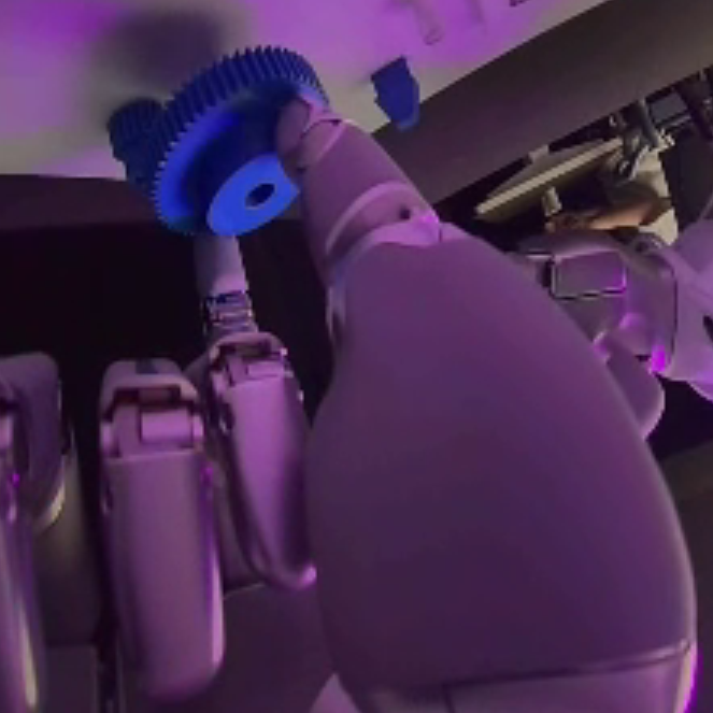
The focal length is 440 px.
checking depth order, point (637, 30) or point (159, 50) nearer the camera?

point (159, 50)

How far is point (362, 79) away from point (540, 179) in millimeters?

roughly 1510 mm

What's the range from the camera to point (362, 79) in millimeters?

roughly 191 mm

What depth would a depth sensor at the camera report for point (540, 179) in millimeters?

roughly 1475 mm

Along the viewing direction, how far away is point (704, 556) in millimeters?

roughly 1816 mm

